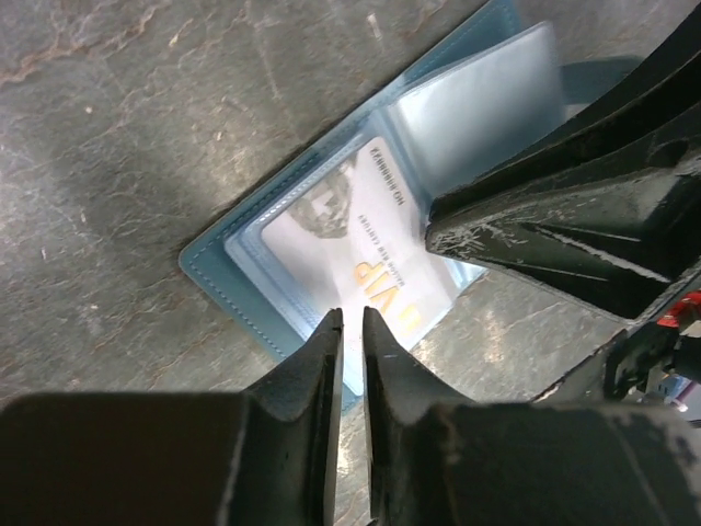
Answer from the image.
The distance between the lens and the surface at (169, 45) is 4.6 in.
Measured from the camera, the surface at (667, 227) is 5.3 in away.
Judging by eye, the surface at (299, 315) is 6.1 in from the camera.
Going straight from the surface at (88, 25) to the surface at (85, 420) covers 4.4 in.
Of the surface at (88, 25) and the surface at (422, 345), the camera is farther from the surface at (422, 345).
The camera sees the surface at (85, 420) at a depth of 1.3 in.
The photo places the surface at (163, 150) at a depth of 4.9 in.
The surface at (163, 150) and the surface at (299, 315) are 2.7 in apart.
